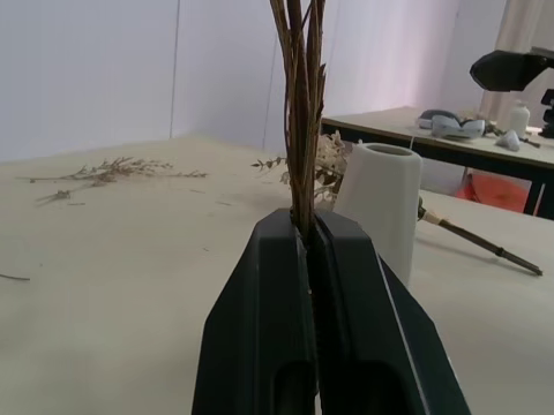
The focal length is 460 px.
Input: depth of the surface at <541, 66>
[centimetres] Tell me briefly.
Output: Measured from the camera, the surface at <541, 66> is 27.3 cm away.
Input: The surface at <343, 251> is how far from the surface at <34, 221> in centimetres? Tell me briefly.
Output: Straight-line distance, the surface at <34, 221> to the surface at <343, 251>: 48.0 cm.
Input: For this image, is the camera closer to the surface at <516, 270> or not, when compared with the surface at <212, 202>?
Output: Yes
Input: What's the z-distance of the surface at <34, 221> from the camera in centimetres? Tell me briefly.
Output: Looking through the camera, the surface at <34, 221> is about 47.5 cm away.
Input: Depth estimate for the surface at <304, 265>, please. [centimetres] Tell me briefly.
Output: In this image, the depth of the surface at <304, 265> is roughly 7.4 cm.
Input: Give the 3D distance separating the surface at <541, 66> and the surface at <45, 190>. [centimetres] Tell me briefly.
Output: Straight-line distance, the surface at <541, 66> to the surface at <45, 190>: 54.5 cm.
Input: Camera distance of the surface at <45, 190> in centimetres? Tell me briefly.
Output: The surface at <45, 190> lies at roughly 57.1 cm from the camera.
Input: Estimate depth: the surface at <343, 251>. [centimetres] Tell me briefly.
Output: The surface at <343, 251> appears at a camera distance of 7.5 cm.
